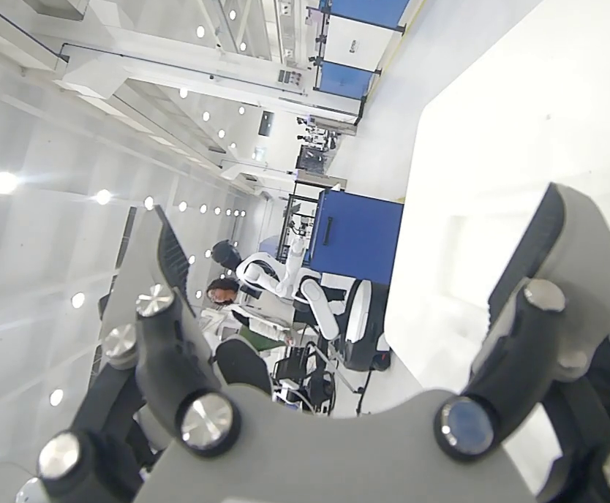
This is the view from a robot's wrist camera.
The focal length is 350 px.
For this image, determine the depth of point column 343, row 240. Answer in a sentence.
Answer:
Along the camera's viewing axis, point column 343, row 240 is 168.8 cm out.
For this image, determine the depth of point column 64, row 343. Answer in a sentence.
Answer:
Along the camera's viewing axis, point column 64, row 343 is 475.7 cm out.
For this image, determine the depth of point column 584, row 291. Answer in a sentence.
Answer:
Along the camera's viewing axis, point column 584, row 291 is 7.6 cm out.
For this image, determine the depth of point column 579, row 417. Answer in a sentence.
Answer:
Along the camera's viewing axis, point column 579, row 417 is 7.6 cm out.
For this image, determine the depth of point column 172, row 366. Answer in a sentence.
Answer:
Along the camera's viewing axis, point column 172, row 366 is 7.7 cm out.
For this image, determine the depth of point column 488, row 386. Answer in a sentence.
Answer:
Along the camera's viewing axis, point column 488, row 386 is 7.1 cm out.
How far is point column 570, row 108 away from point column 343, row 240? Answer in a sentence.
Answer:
Point column 343, row 240 lies at a distance from point column 570, row 108 of about 136.7 cm.
